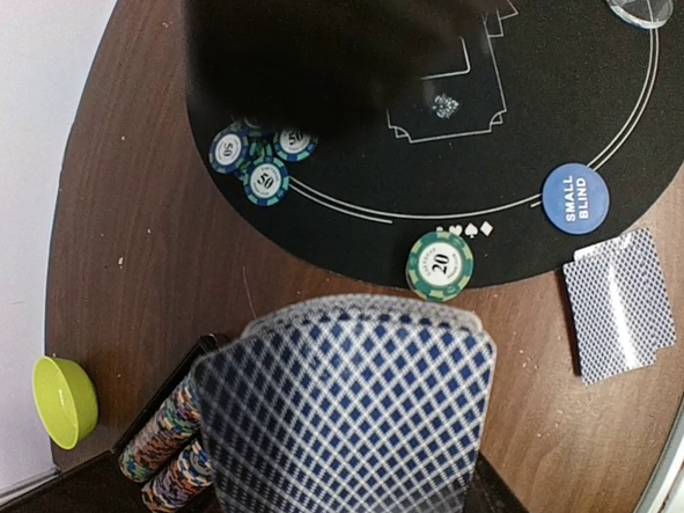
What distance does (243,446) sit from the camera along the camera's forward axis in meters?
0.068

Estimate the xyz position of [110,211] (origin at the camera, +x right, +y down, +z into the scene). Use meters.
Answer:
(-0.259, -0.051, 0.382)

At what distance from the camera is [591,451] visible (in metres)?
0.219

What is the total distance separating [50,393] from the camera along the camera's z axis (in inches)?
15.08

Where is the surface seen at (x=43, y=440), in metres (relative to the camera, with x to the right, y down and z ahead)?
(-0.481, 0.286, 0.448)

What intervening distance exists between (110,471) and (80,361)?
14.7 centimetres

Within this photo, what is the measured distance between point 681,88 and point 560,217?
0.511ft

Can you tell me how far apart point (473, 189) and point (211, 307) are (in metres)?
0.236

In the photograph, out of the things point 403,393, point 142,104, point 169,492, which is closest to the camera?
point 403,393

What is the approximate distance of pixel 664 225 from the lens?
20.7cm

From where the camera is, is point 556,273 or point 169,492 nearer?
point 556,273

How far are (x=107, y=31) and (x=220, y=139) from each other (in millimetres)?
334

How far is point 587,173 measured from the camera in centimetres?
22.5

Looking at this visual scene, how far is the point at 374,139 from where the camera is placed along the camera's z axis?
0.914 ft

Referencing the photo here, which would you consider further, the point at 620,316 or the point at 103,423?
the point at 103,423

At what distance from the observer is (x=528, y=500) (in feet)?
0.762

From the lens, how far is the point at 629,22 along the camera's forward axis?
0.211 m

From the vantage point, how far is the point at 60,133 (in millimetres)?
418

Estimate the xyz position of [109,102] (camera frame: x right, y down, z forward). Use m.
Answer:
(-0.288, -0.189, 0.397)

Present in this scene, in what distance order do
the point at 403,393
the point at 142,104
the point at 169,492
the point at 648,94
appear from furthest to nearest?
the point at 142,104 → the point at 169,492 → the point at 648,94 → the point at 403,393

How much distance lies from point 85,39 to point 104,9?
0.055 meters

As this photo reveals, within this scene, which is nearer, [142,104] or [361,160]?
[361,160]

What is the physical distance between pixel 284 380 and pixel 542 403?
239 millimetres
